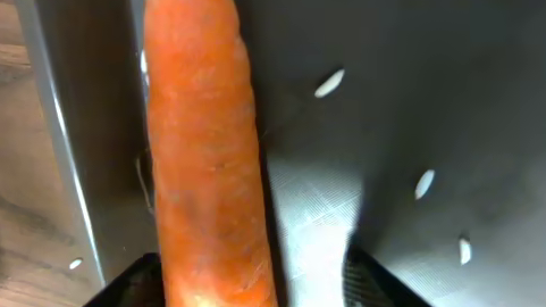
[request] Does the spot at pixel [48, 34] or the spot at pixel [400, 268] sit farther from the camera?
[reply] spot at pixel [400, 268]
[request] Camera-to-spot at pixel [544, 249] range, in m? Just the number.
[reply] 0.083
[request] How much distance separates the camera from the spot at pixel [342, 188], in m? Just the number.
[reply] 0.085
